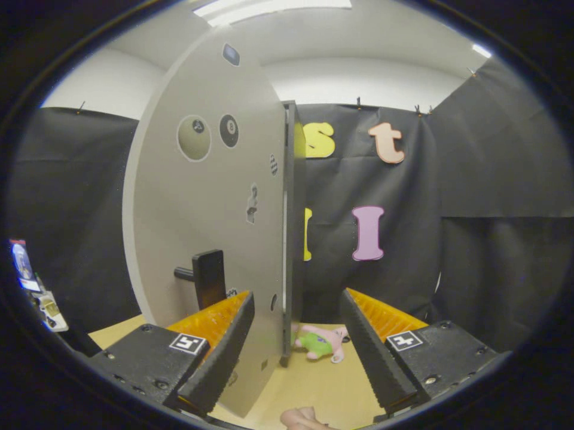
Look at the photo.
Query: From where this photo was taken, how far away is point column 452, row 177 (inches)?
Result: Roughly 27.0 in.
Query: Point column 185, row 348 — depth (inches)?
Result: Roughly 2.4 in.
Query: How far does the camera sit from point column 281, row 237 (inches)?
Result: Roughly 17.6 in.
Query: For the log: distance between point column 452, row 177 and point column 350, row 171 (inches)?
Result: Roughly 21.4 in.
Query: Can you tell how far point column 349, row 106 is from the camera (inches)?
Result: Roughly 37.5 in.
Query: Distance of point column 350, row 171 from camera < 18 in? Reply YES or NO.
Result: NO.
